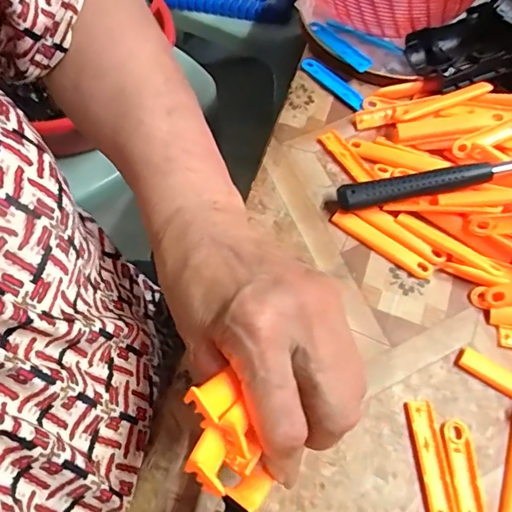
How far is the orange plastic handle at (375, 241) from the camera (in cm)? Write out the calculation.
Opposite edges: (334, 214), (431, 276)
Actual size ≈ 8.2 cm
Apparent size = √((431 - 334)² + (276 - 214)²) = 115 px
Focal length ≈ 490 px
Distance = focal length × actual size / apparent size = 490 × 8.2 / 115 = 34.9 cm
